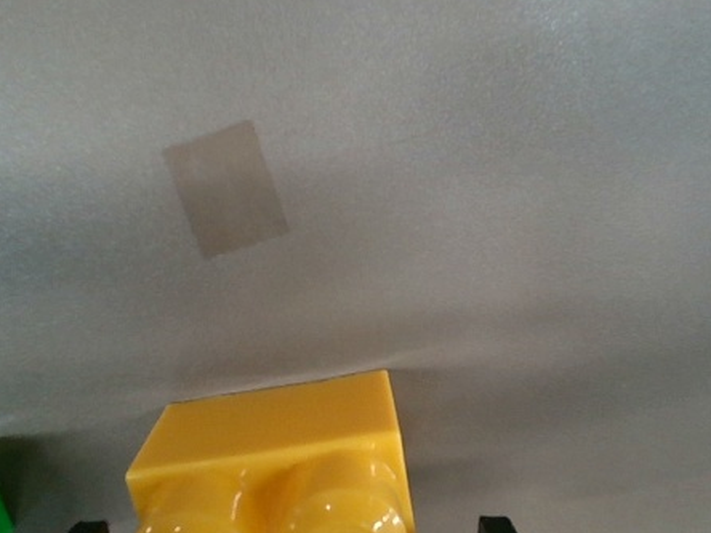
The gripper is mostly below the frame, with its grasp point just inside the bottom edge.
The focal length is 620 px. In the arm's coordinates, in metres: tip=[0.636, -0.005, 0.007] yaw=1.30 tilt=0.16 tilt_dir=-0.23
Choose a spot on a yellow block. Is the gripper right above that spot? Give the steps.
Yellow block: at (252, 482)
Going straight down, the gripper lands at: (300, 499)
Gap right in the image ≈ -0.007 m
Gap up in the image ≈ 0.027 m
Image right, in the arm's axes = (cos(yaw), sin(yaw)) = (cos(1.30), sin(1.30)) = (0.267, 0.964)
Image up, in the arm's axes = (-sin(yaw), cos(yaw)) = (-0.964, 0.267)
Move = gap right × image right + gap up × image up = -0.007 × (0.267, 0.964) + 0.027 × (-0.964, 0.267) = (-0.028, 0.000) m
New position = tip + move = (0.636, -0.005) + (-0.028, 0.000) = (0.608, -0.005) m
Distance to move = √((-0.028)² + 0.000²) = 0.028 m
Lined up (within 0.02 m)? 0.028 ≥ 0.02, so no
